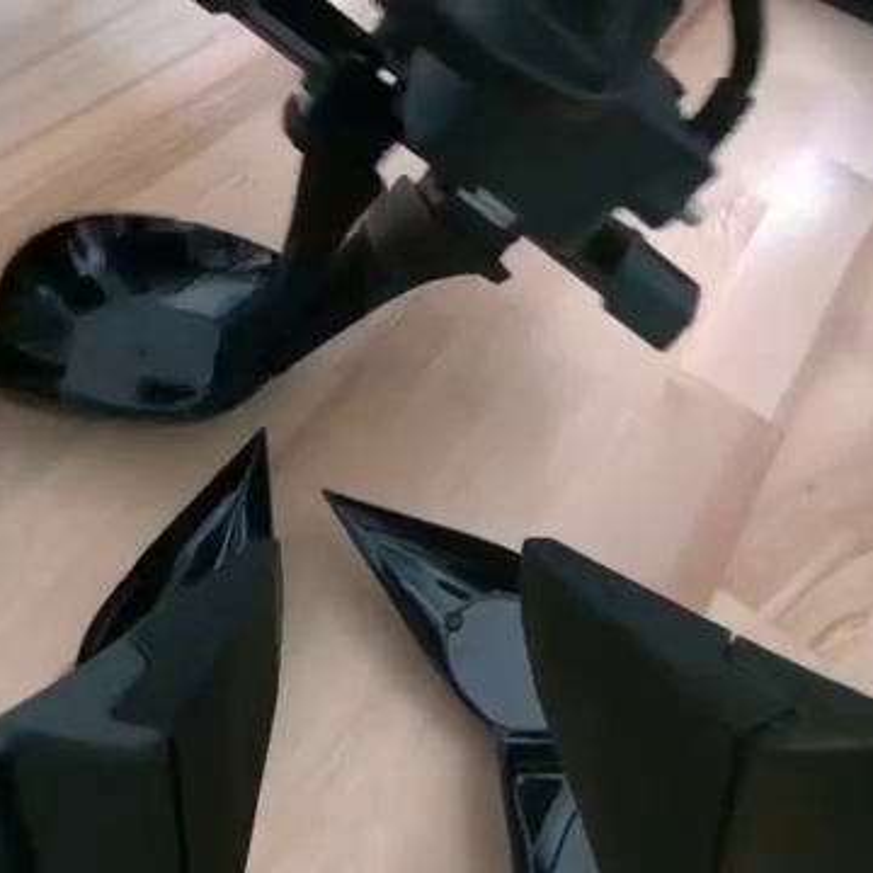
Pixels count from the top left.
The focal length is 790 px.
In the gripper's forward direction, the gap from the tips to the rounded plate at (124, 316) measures 16cm.
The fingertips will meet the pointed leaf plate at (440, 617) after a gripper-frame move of 2cm to the right, 6cm down and 9cm forward.
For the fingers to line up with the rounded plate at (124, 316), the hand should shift 8cm to the left.
